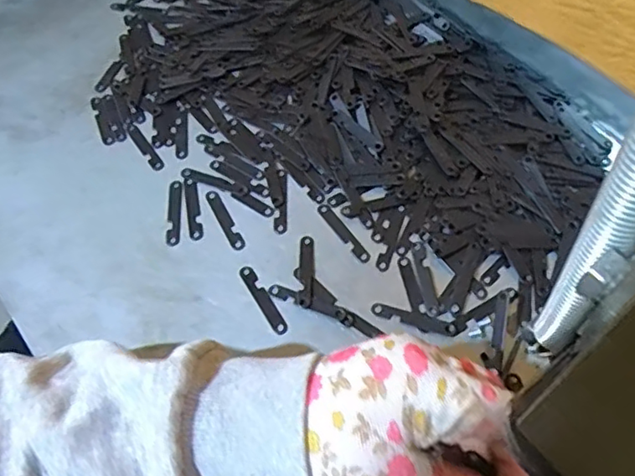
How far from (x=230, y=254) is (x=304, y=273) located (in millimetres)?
52

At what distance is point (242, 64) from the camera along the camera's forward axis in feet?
1.571

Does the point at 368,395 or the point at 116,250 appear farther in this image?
the point at 116,250

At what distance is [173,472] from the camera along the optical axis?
0.248m

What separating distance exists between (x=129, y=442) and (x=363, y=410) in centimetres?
10.4

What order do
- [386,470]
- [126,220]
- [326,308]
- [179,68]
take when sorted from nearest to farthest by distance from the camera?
[386,470] < [326,308] < [126,220] < [179,68]

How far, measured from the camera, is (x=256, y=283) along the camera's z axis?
38.1 centimetres

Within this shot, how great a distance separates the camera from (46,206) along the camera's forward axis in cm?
42.0

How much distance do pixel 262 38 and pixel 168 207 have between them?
0.168 meters

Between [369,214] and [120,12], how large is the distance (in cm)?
30.0

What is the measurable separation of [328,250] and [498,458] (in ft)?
0.571

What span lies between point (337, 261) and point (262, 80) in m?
0.170

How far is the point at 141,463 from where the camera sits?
0.259m

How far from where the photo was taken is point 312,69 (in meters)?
0.462

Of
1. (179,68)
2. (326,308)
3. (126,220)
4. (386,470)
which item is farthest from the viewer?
(179,68)

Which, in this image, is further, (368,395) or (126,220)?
(126,220)

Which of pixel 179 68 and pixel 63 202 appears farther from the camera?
pixel 179 68

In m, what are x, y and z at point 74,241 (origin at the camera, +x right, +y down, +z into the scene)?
(-0.161, 0.002, 0.406)

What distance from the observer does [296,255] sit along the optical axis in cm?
38.9

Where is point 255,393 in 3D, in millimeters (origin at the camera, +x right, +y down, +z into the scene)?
(-26, 67, 261)

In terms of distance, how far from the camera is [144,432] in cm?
25.9

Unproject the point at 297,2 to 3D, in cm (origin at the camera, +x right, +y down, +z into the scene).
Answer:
(-1.6, -19.9, 50.3)

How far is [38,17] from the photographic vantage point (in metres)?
0.520
